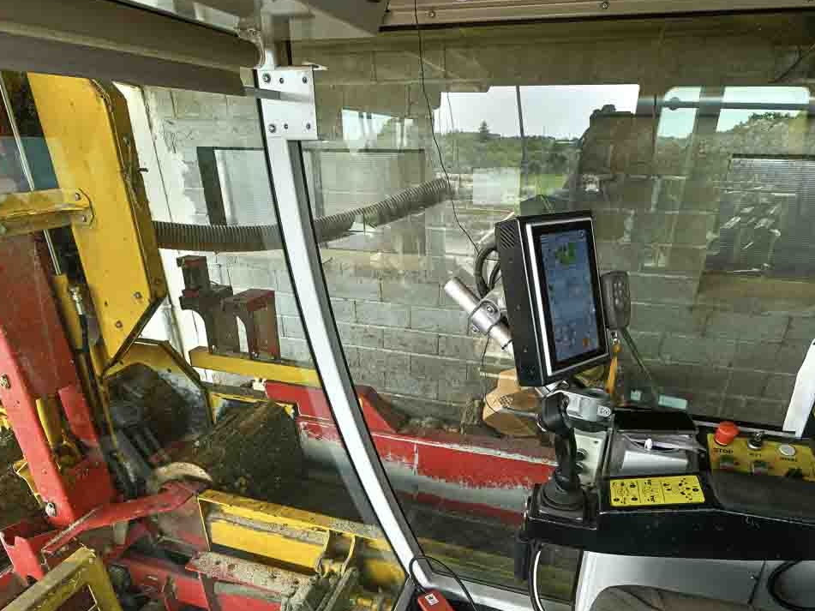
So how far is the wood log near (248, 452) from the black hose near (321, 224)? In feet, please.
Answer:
Approximately 3.6 feet.
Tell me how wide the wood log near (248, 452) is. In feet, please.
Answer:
Roughly 1.4 feet.
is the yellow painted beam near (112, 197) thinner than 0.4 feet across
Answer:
no
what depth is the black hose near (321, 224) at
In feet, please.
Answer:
Roughly 8.7 feet from the viewpoint.
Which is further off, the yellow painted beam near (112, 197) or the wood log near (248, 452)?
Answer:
The wood log is more distant.
